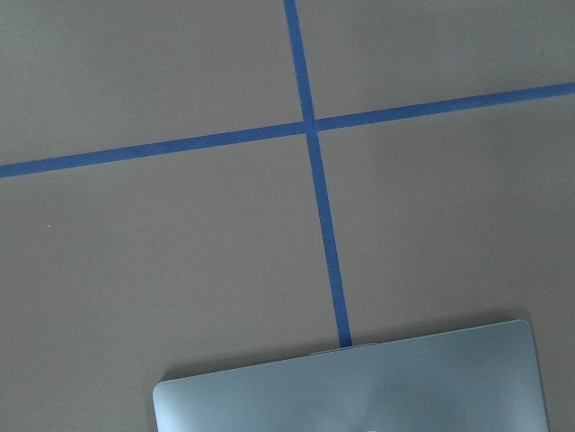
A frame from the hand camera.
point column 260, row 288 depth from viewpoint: 34 centimeters
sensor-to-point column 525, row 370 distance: 33 centimeters
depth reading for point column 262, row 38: 35 centimeters
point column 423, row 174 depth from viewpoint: 35 centimeters
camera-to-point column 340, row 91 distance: 35 centimeters
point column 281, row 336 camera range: 34 centimeters
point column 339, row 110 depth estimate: 35 centimeters
